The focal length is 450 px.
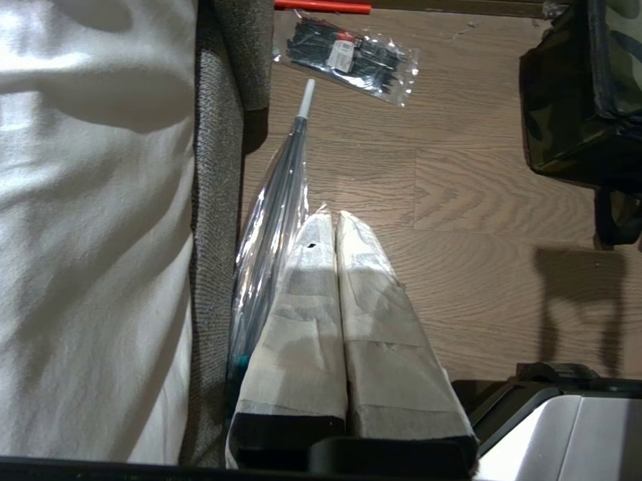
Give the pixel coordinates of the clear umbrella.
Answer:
(277,220)

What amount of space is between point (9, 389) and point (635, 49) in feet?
2.228

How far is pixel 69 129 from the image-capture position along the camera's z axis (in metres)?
0.166

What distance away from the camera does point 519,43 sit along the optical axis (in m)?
0.738

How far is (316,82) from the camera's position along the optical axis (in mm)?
714

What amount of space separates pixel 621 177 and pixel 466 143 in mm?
214

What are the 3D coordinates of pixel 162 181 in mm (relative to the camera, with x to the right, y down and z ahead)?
(-94, -35, 256)

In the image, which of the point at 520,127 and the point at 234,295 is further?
the point at 520,127

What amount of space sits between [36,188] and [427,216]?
60.1cm

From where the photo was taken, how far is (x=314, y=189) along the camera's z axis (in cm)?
69.0

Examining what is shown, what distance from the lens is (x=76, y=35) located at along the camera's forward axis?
0.167 m

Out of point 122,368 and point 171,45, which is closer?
point 122,368

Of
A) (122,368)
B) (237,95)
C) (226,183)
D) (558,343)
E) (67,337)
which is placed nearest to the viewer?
(67,337)

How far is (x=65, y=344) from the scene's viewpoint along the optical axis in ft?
0.550

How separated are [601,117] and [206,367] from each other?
0.527m

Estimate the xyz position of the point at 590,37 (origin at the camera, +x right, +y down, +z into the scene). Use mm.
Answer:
(321, -243, 559)

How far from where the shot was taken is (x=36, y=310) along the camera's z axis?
150mm

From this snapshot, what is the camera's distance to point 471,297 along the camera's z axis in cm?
67.6
